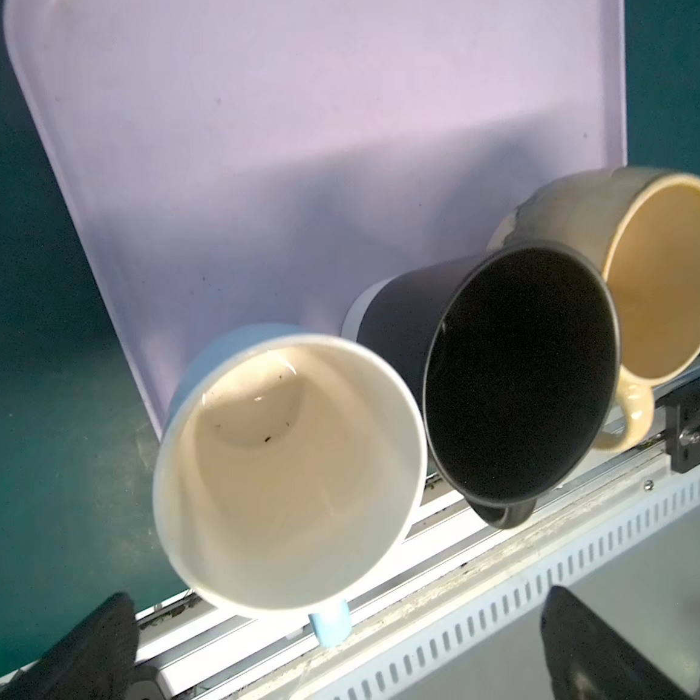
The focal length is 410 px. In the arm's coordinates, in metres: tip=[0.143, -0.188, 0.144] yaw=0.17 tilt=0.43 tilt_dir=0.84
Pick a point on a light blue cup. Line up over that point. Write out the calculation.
Light blue cup: at (261, 429)
Spot straight below the gripper: (250, 423)
Gap right in the picture ~ 0.005 m
Gap up in the picture ~ -0.004 m
Picture right, in the arm's axes = (cos(yaw), sin(yaw)) = (cos(0.17), sin(0.17)) = (0.986, 0.169)
Picture up, in the arm's axes = (-sin(yaw), cos(yaw)) = (-0.169, 0.986)
Move = gap right * picture right + gap up * picture up = 0.005 * (0.986, 0.169) + (-0.004) * (-0.169, 0.986) = (0.006, -0.003) m
New position = tip + move = (0.143, -0.188) + (0.006, -0.003) = (0.149, -0.191) m
Distance to move = sqrt(0.006**2 + (-0.003)**2) = 0.007 m
Lined up already (within 0.02 m)? 0.007 < 0.02, so yes
